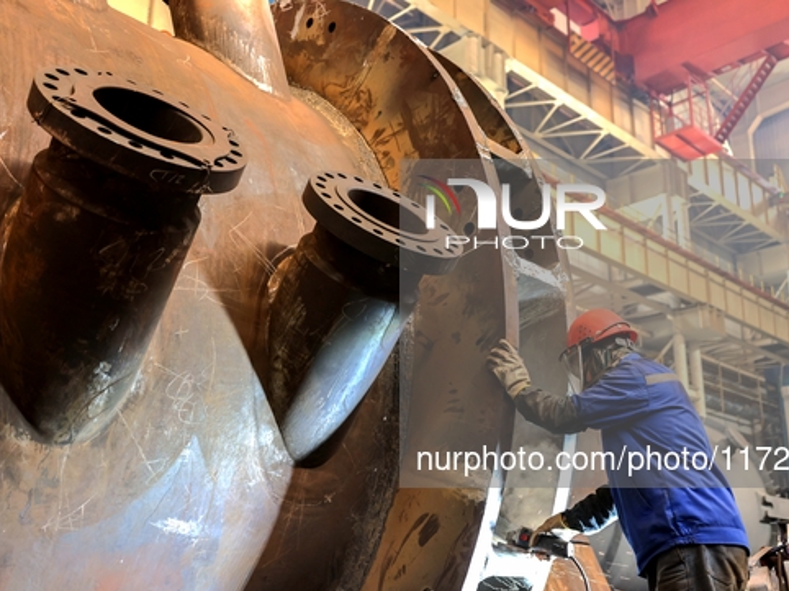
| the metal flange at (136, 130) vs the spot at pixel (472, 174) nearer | the metal flange at (136, 130) |
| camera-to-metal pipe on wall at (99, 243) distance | 3.63 m |
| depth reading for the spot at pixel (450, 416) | 4.71 m |
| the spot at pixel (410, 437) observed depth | 4.64 m |
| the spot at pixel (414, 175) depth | 5.03 m |
